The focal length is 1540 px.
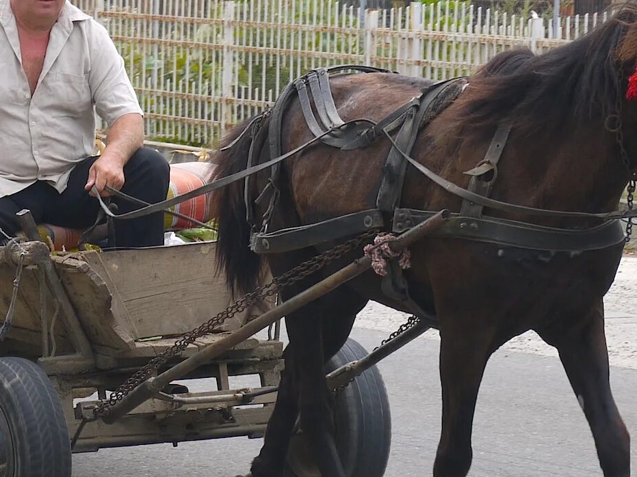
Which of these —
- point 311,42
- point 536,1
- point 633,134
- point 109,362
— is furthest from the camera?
point 536,1

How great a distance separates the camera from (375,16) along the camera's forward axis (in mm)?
13961

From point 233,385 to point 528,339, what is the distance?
228 cm

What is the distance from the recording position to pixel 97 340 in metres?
5.23

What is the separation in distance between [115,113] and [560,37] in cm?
806

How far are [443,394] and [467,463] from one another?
257 millimetres

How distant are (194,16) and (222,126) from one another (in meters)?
1.19

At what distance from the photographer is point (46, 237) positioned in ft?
17.8

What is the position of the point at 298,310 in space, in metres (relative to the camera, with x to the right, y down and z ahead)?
(-0.07, 0.24, 5.15)

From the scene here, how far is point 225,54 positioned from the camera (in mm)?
15313

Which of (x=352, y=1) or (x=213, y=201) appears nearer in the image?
(x=213, y=201)

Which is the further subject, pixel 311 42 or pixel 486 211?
pixel 311 42

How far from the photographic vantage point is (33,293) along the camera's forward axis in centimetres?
516

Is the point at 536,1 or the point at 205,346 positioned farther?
the point at 536,1

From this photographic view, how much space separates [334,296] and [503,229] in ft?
3.40

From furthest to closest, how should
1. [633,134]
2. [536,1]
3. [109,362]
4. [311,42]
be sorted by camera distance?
[536,1]
[311,42]
[109,362]
[633,134]

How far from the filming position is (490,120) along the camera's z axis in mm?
4412

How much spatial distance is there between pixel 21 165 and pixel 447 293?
1.80 meters

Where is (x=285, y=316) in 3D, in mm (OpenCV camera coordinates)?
(-105, 248, 4929)

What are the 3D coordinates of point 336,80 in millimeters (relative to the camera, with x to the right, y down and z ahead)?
(64, -552, 5439)

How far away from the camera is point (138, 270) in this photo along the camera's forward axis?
524 cm

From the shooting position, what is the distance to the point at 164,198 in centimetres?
565

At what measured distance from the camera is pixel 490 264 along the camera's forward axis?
4320 millimetres
